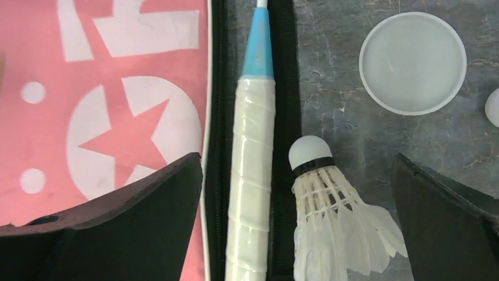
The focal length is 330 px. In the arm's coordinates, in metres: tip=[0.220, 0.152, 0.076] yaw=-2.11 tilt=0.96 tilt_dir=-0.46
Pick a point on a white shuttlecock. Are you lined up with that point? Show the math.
White shuttlecock: pixel (348, 238)
Spot straight below the gripper: (306, 155)
Offset right in the image ≈ 0.024 m
Offset up in the image ≈ -0.043 m
Image right, in the arm's axes = (cos(yaw), sin(yaw)) = (cos(-2.11), sin(-2.11)) = (-0.513, -0.858)
Image up, in the arm's axes = (-sin(yaw), cos(yaw)) = (0.858, -0.513)
Move = offset right * image right + offset up * image up = 0.024 * (-0.513, -0.858) + (-0.043) * (0.858, -0.513) = (-0.049, 0.001) m
New position = tip + move = (0.220, 0.152) + (-0.049, 0.001) = (0.171, 0.153) m
Distance to move = sqrt((-0.049)^2 + 0.001^2) = 0.049 m
Lined up (within 0.02 m)? 0.049 >= 0.02, so no
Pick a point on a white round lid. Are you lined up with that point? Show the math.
White round lid: pixel (413, 60)
Spot straight below the gripper: (306, 155)
Offset right in the image ≈ 0.068 m
Offset up in the image ≈ 0.060 m
Image right, in the arm's axes = (cos(yaw), sin(yaw)) = (cos(-2.11), sin(-2.11)) = (-0.513, -0.858)
Image up, in the arm's axes = (-sin(yaw), cos(yaw)) = (0.858, -0.513)
Move = offset right * image right + offset up * image up = 0.068 * (-0.513, -0.858) + 0.060 * (0.858, -0.513) = (0.017, -0.089) m
New position = tip + move = (0.220, 0.152) + (0.017, -0.089) = (0.237, 0.063) m
Distance to move = sqrt(0.017^2 + (-0.089)^2) = 0.091 m
Lined up (within 0.02 m)? 0.091 >= 0.02, so no
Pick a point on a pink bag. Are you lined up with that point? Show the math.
Pink bag: pixel (94, 39)
Spot straight below the gripper: (306, 155)
Offset right in the image ≈ -0.149 m
Offset up in the image ≈ 0.080 m
Image right, in the arm's axes = (cos(yaw), sin(yaw)) = (cos(-2.11), sin(-2.11)) = (-0.513, -0.858)
Image up, in the arm's axes = (-sin(yaw), cos(yaw)) = (0.858, -0.513)
Move = offset right * image right + offset up * image up = -0.149 * (-0.513, -0.858) + 0.080 * (0.858, -0.513) = (0.145, 0.087) m
New position = tip + move = (0.220, 0.152) + (0.145, 0.087) = (0.365, 0.239) m
Distance to move = sqrt(0.145^2 + 0.087^2) = 0.169 m
Lined up (within 0.02 m)? 0.169 >= 0.02, so no
